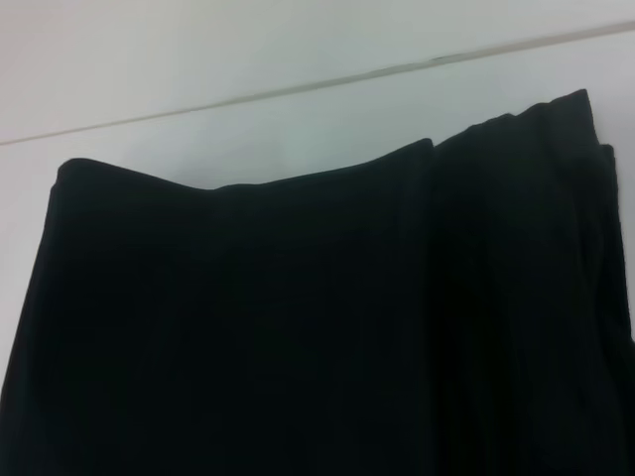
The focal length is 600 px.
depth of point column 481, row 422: 21.4 cm.
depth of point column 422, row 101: 29.6 cm.
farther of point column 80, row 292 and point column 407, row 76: Point column 407, row 76.
